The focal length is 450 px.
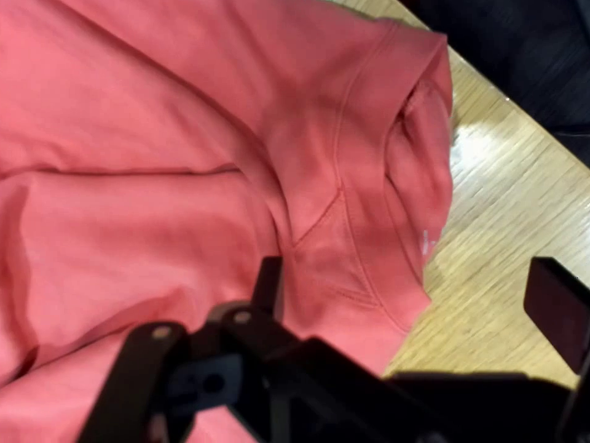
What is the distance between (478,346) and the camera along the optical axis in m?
0.303

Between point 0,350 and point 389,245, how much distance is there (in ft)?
0.907

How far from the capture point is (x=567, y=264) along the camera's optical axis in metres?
0.268

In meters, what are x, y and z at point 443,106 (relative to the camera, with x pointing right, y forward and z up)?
(0.071, 0.212, 0.055)

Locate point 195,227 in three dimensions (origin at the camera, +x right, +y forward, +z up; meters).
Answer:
(-0.055, 0.254, -0.003)

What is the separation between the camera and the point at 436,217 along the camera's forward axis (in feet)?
0.763

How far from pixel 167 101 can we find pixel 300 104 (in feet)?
0.225

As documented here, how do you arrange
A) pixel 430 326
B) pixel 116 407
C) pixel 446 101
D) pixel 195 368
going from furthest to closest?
pixel 430 326, pixel 446 101, pixel 195 368, pixel 116 407

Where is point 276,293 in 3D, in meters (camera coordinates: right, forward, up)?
(-0.005, 0.132, -0.021)

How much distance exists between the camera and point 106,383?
93mm

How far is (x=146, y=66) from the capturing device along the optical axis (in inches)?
8.97

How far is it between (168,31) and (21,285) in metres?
0.188

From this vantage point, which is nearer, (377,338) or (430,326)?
(377,338)

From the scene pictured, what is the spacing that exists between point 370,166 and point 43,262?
0.681 feet

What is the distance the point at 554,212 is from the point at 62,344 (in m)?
0.333

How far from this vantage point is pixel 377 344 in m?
0.253

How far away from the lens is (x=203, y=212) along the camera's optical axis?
0.250m

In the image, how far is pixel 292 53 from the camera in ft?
0.695

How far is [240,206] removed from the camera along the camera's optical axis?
0.243 m

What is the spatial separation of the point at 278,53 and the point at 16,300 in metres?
0.230

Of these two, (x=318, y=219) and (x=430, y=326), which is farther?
(x=430, y=326)

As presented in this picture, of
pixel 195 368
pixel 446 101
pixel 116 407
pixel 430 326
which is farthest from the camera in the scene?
pixel 430 326

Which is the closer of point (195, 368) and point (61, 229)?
point (195, 368)
